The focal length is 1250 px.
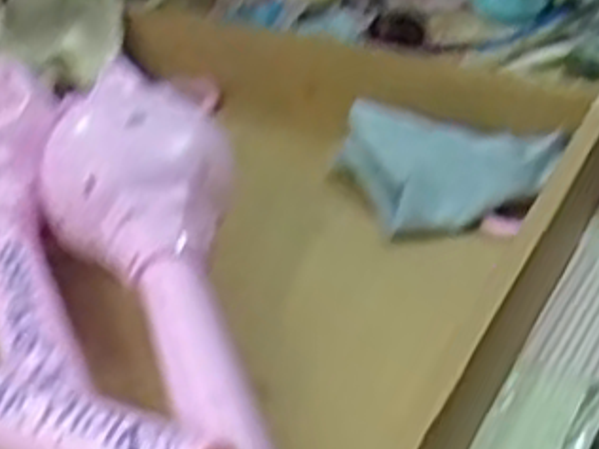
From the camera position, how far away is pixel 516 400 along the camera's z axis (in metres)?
0.54

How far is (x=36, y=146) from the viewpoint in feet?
2.01

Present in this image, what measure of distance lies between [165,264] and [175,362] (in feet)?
0.18

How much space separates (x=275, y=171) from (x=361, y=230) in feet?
0.32

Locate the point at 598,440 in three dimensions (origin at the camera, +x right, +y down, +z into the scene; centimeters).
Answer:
(12.8, 9.3, 52.4)

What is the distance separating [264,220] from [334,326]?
11.9cm

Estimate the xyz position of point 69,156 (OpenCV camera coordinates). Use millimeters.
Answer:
(-105, -31, 585)

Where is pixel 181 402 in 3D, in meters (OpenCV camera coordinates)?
(-0.046, 0.070, 0.492)

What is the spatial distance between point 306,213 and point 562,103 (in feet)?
0.52

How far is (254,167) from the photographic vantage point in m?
0.71

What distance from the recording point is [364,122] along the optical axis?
0.66m

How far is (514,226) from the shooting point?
61.6 cm

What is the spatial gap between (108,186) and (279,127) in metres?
0.19

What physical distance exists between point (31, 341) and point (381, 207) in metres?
0.20

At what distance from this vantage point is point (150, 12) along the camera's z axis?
722 millimetres

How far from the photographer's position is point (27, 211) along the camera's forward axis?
1.923ft

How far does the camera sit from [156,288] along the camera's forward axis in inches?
21.15

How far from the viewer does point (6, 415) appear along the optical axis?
0.45 meters
